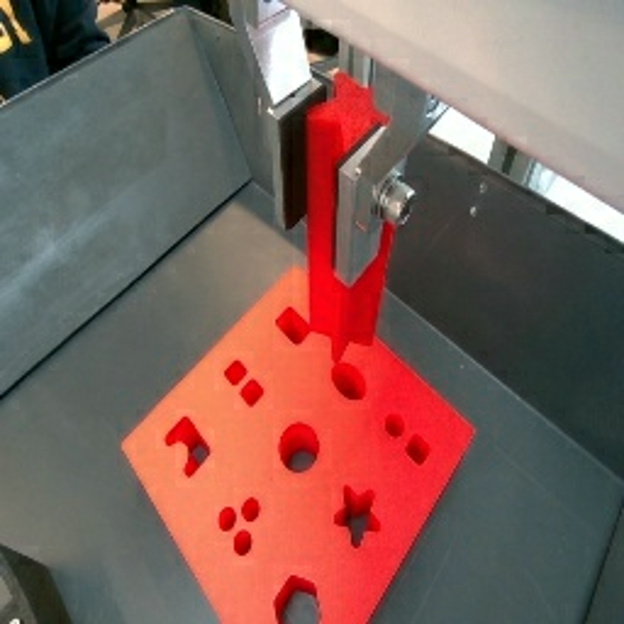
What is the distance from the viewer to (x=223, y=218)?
558mm

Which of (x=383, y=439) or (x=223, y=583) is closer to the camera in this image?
(x=223, y=583)

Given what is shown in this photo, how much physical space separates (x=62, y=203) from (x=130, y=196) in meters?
0.079

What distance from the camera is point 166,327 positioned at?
0.469 m

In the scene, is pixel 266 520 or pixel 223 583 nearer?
pixel 223 583

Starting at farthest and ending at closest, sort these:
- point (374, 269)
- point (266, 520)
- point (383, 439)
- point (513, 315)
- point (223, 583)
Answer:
point (513, 315) → point (383, 439) → point (266, 520) → point (223, 583) → point (374, 269)

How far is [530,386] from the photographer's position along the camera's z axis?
391 millimetres

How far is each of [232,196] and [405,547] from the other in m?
0.434

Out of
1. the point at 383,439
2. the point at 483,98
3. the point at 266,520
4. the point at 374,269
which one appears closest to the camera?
the point at 483,98

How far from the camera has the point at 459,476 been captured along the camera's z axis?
0.370m

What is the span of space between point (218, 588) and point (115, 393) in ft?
0.733

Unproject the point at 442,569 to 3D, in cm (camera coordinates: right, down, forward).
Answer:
(12.1, 17.0, 33.3)

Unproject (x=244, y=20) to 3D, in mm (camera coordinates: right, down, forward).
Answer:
(-18, -66, 114)

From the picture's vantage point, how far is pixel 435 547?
0.341m

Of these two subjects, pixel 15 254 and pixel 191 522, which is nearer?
pixel 191 522

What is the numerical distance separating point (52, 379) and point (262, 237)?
288mm

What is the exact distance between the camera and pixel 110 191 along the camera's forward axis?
1.622 ft

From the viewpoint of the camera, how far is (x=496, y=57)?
0.061 metres

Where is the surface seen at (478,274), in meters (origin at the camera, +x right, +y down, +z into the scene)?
(0.173, -0.028, 0.377)

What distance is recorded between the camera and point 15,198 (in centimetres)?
44.5

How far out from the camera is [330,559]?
296 millimetres

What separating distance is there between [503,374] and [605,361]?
98 millimetres

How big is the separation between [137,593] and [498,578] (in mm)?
317
